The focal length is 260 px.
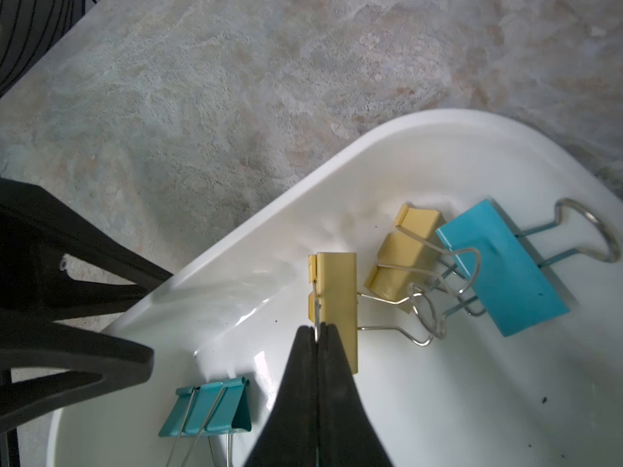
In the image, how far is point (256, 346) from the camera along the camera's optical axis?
15.9 cm

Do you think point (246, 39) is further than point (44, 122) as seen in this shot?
No

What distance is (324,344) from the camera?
79 mm

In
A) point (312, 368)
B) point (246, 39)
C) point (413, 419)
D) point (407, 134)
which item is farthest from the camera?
point (246, 39)

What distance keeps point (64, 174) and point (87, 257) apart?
0.243 meters

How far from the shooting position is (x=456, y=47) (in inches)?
6.68

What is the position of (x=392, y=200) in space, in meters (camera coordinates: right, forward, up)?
(0.044, 0.140, 0.017)

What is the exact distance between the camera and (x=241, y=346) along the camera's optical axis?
0.162 metres

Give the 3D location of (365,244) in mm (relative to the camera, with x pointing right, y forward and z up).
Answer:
(31, 150, -6)

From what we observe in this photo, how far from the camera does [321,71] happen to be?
0.660 ft

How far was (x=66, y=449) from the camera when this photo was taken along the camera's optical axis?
0.122 m

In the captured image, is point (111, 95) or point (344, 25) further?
point (111, 95)

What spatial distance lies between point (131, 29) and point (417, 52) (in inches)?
13.42

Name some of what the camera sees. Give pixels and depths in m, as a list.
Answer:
- yellow binder clip [337,291]: 0.108 m

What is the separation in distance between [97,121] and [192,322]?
0.269 metres

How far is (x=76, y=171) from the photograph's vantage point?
0.277 meters

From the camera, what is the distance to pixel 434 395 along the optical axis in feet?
0.410

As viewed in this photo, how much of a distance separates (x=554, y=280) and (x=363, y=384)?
3.83 inches
